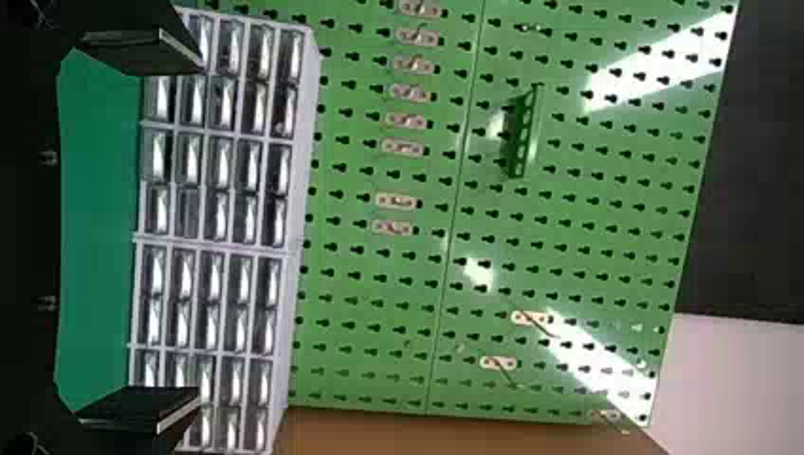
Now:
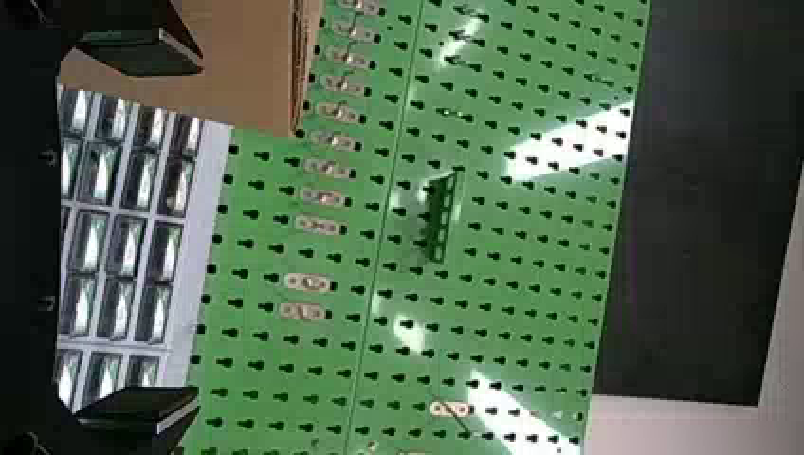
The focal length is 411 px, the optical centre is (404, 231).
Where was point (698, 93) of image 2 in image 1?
out of view
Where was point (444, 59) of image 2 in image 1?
out of view
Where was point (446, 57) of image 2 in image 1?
out of view
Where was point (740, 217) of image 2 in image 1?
out of view
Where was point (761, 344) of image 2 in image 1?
out of view
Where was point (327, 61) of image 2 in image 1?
out of view
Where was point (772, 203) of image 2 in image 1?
out of view
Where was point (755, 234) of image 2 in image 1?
out of view
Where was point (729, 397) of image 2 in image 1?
out of view
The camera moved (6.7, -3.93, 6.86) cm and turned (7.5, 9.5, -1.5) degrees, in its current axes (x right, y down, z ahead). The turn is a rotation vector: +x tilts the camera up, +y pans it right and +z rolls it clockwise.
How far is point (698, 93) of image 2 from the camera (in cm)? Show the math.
In image 1: out of view, so can't triangulate
Depth ~ 97.2 cm
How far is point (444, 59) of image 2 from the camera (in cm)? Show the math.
In image 1: out of view, so can't triangulate
Depth ~ 75.6 cm
